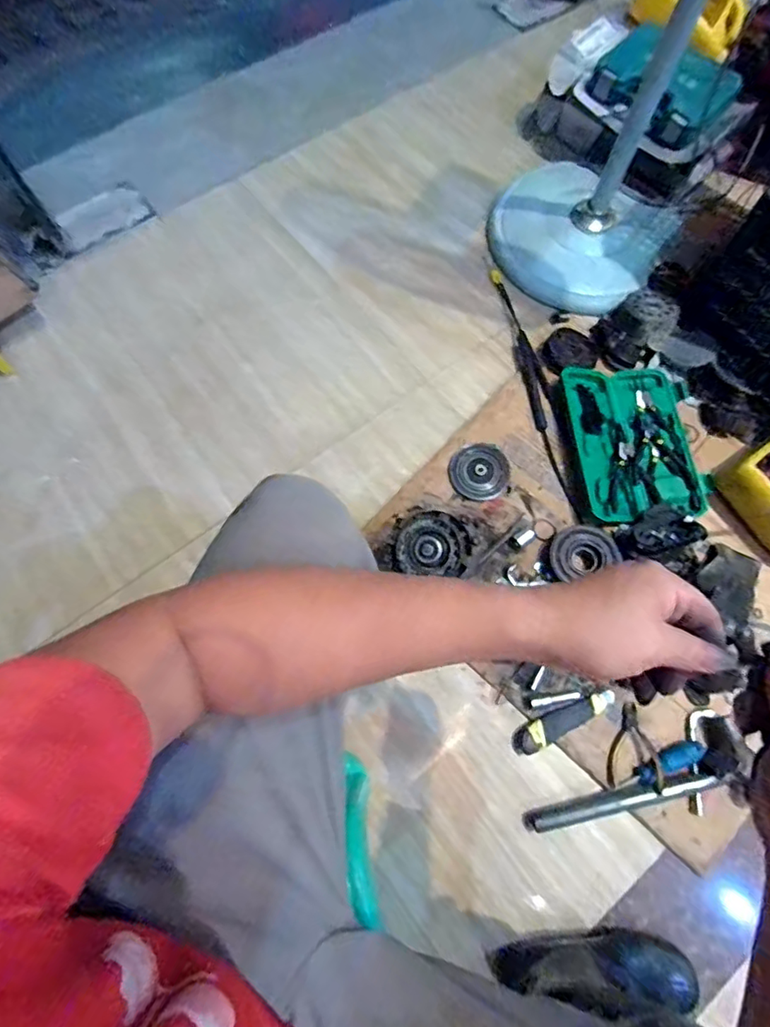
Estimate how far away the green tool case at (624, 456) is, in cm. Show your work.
Endpoints: (633, 369), (633, 521)
Physical span ≈ 27.3 cm
Span in the image = 521 - 369 = 152 px
Focal length ≈ 540 px
Distance from the camera = focal length × physical span / span in the image = 540 × 27.3 / 152 = 97.0 cm
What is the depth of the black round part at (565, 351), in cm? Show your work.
Endpoints: (540, 354), (598, 354)
Physical span ≈ 11.2 cm
Span in the image = 598 - 540 = 58 px
Distance from the camera = focal length × physical span / span in the image = 540 × 11.2 / 58 = 104.3 cm
